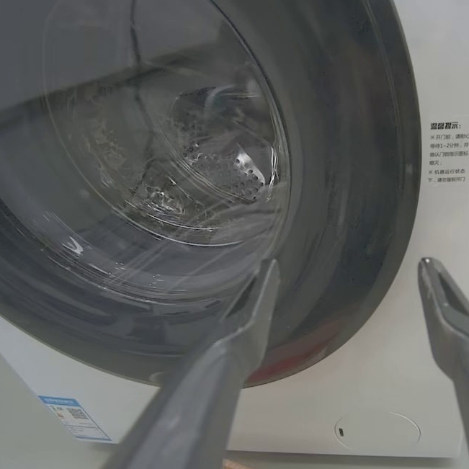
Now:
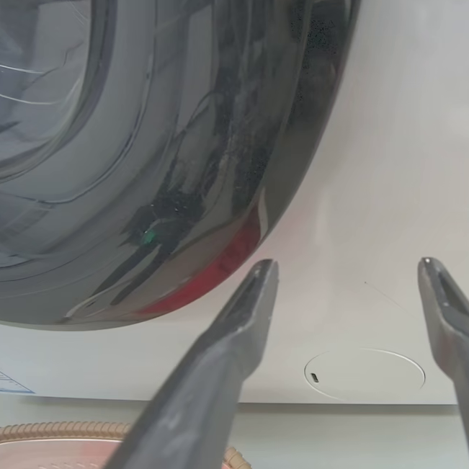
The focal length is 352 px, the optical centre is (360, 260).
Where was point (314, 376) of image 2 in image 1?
[341, 431]
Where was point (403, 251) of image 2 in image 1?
[410, 349]
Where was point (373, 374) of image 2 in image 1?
[384, 431]
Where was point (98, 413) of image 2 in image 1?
hidden
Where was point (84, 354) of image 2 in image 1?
hidden
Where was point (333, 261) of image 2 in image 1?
[366, 352]
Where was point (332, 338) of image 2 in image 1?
[359, 402]
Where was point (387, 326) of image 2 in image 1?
[397, 396]
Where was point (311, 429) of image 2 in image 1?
out of view
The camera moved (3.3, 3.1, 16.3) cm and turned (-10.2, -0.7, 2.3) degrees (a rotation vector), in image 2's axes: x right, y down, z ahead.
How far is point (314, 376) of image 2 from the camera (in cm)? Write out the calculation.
Same point in image 1: (341, 431)
Lens distortion: small
Without the rotation = (341, 431) rotated by (10.2, 0.7, -2.3) degrees = (352, 359)
Shift in x = 352 - 314 = 38 px
Pixels from centre = 352 - 360 = -8 px
Depth = (focal length · move right - pixels from centre · move ahead) / shift = (352 · 3.3 - (-8) · 16.3) / 38 = (1161.6 - (-130.4)) / 38 = 1292 / 38 = 34.0 cm
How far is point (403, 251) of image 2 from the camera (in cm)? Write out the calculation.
Same point in image 1: (410, 349)
Lens distortion: small
Without the rotation = (410, 349) rotated by (10.2, 0.7, -2.3) degrees = (415, 283)
Shift in y = 283 - 251 = 32 px
Pixels from centre = 283 - 260 = 23 px
Depth = (focal length · move down - pixels from centre · move ahead) / shift = (352 · 3.1 - 23 · 16.3) / 32 = (1091.2 - 374.9) / 32 = 716.3 / 32 = 22.4 cm
